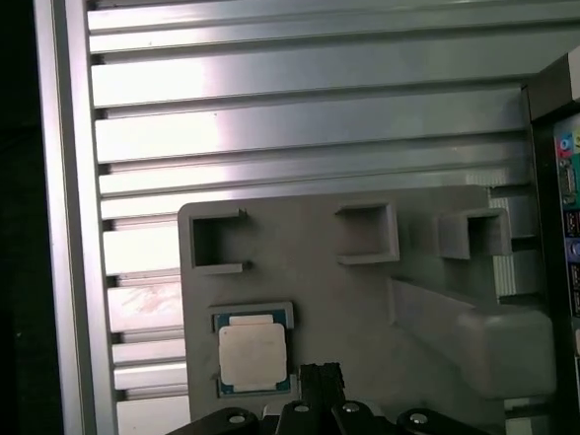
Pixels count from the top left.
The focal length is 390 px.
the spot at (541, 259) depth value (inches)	10.5
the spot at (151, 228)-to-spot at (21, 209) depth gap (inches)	32.8
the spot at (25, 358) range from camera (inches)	42.7
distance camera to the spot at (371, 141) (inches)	11.1
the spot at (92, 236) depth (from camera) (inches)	10.9
